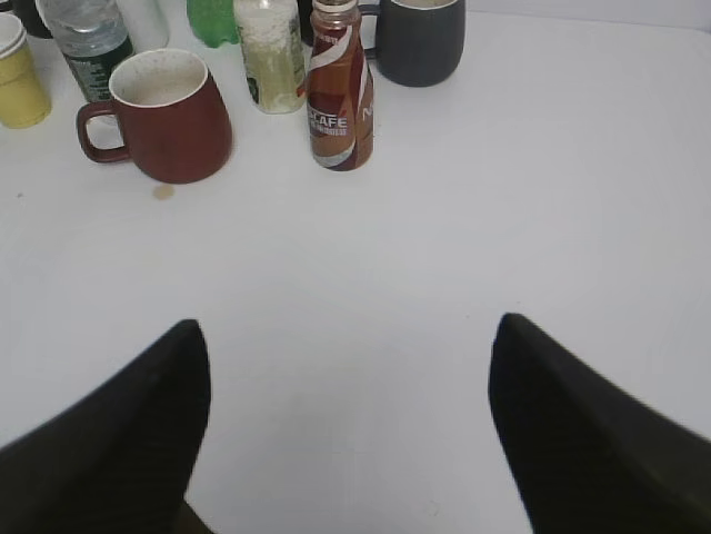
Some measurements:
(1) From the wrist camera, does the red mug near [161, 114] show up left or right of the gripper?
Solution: Left.
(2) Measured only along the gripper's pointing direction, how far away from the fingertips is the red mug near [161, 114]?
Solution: Approximately 32.4 centimetres.
